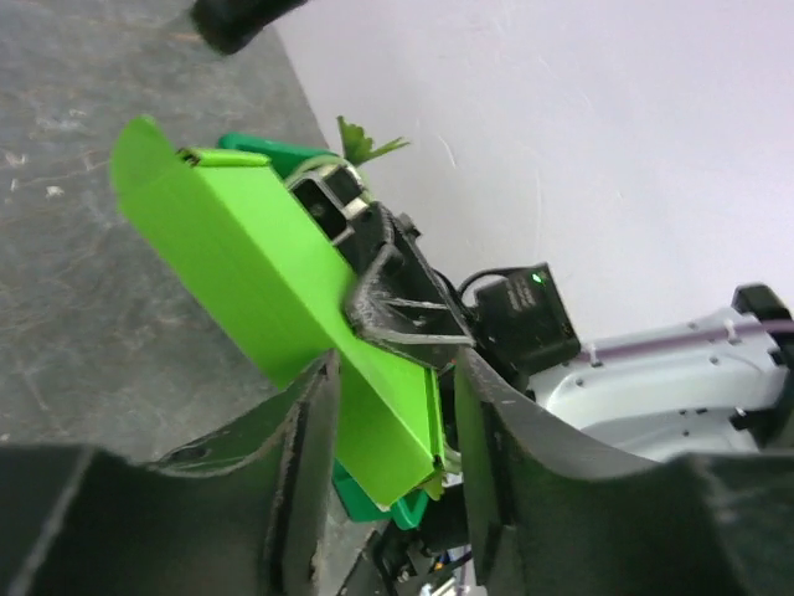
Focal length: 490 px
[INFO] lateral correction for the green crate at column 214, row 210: Left.
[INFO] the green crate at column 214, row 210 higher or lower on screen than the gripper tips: Higher.
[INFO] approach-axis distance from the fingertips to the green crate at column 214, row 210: 1 in.
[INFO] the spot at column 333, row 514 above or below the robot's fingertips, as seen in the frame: Below.
